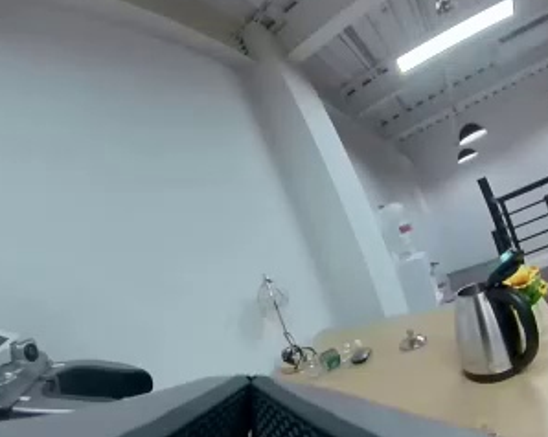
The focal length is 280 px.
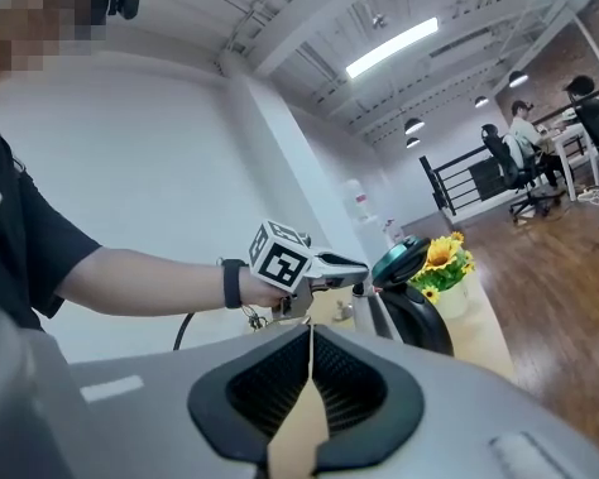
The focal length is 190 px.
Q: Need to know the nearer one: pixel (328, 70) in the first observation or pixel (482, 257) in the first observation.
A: Pixel (328, 70) in the first observation
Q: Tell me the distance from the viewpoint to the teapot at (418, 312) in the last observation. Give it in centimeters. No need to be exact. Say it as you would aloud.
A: Twenty-one centimetres
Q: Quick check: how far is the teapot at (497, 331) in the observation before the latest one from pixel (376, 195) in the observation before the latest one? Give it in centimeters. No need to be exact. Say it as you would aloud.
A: Two hundred eighty-four centimetres
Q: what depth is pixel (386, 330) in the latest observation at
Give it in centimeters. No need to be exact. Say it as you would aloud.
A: Twenty-eight centimetres
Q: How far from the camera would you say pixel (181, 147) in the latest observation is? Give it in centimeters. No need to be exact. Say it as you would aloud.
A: One hundred centimetres
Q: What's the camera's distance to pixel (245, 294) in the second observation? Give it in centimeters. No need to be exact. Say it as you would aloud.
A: Twenty-eight centimetres
